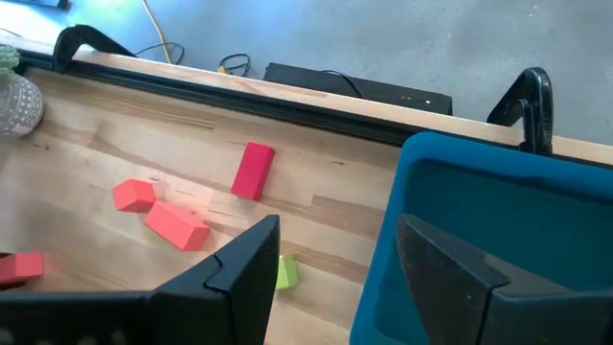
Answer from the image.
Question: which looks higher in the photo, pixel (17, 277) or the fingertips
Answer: The fingertips are higher in the photo.

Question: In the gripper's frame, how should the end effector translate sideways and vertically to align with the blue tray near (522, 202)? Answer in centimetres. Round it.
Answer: To center the blue tray near (522, 202) on the tool axis, the gripper moves 18 centimetres right and 7 centimetres down.

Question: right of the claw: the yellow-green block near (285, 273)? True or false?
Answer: False

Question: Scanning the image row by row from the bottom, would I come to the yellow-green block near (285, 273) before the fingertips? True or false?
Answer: True.

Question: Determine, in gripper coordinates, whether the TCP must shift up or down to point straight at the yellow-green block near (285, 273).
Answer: For pointing at the yellow-green block near (285, 273), the required vertical shift in the gripper frame is down.

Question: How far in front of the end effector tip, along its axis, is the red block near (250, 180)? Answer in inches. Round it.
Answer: Roughly 9 inches.

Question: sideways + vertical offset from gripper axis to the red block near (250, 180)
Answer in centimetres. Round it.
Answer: To center the red block near (250, 180) on the tool axis, the gripper moves 8 centimetres left and 7 centimetres down.

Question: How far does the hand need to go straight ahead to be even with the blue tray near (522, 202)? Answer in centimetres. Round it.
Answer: About 16 centimetres.

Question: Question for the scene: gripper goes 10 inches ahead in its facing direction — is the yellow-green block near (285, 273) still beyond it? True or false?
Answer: False

